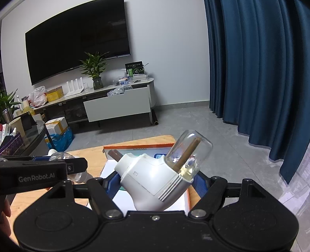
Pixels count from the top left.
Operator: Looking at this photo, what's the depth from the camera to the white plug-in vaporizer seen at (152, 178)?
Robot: Roughly 0.11 m
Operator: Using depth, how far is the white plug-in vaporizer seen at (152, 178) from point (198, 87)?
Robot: Roughly 1.84 m
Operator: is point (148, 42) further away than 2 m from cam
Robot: No
